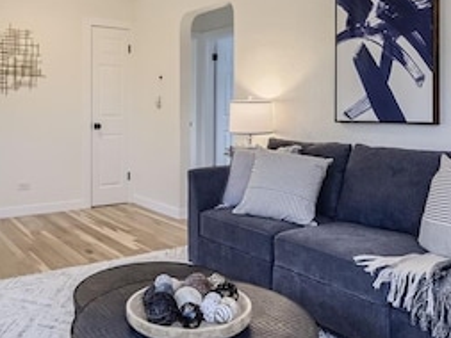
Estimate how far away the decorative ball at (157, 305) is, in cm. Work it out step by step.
Opposite edges: (154, 287), (154, 323)
Actual size ≈ 10.8 cm
Size in pixels = 323 − 287 = 36 px
Focal length ≈ 510 px
Depth = focal length × actual size ÷ size in pixels = 510 × 10.8 ÷ 36 = 153.0 cm
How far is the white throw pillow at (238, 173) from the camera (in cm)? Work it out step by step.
Opposite edges: (246, 147), (231, 208)
Actual size ≈ 39.5 cm
Size in pixels = √((246 − 231)² + (208 − 147)²) = 63 px
Depth = focal length × actual size ÷ size in pixels = 510 × 39.5 ÷ 63 = 319.8 cm
